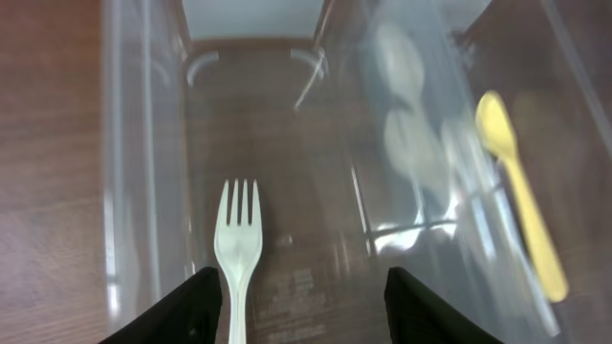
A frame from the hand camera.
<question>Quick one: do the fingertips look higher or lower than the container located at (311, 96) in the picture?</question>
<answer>lower</answer>
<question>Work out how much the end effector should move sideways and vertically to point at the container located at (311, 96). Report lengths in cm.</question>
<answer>right: 0.4 centimetres; up: 2.1 centimetres</answer>
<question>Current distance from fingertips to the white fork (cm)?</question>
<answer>10.8 centimetres</answer>
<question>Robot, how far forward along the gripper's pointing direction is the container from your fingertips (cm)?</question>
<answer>16.6 centimetres</answer>
